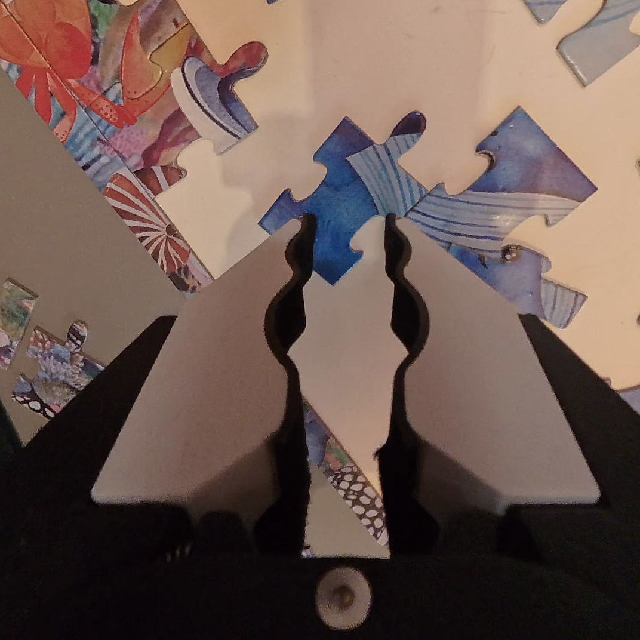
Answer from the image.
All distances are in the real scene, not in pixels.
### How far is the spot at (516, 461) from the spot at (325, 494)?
17.0 centimetres

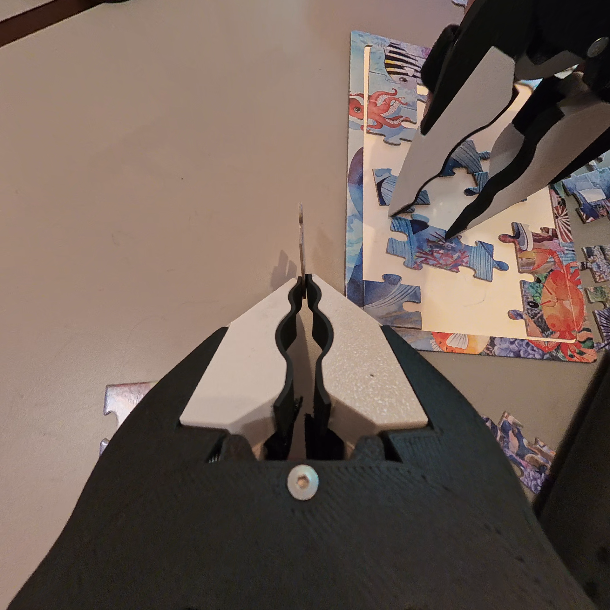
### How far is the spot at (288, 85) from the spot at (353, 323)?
23.5 centimetres

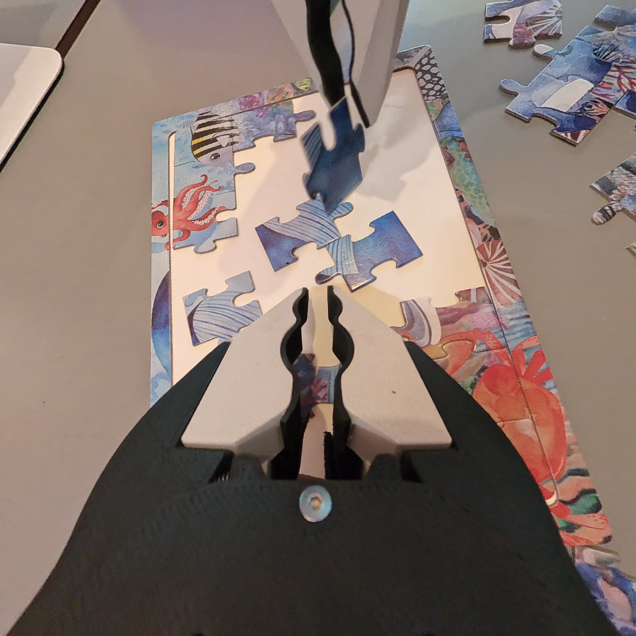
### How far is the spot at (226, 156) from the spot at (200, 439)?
20.0 centimetres

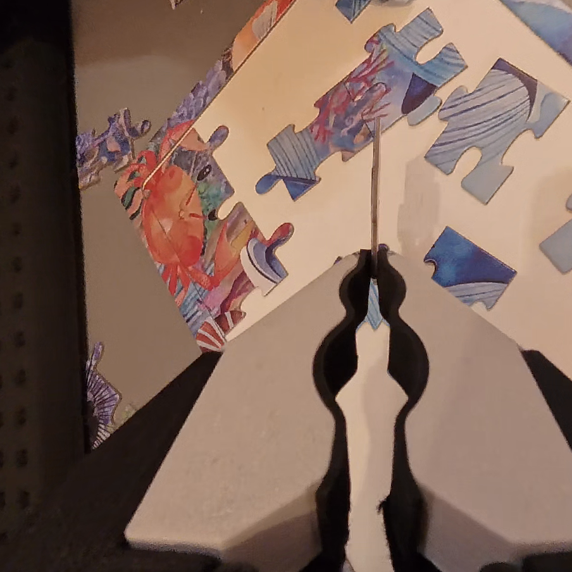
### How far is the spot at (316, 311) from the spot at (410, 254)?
11.0 centimetres

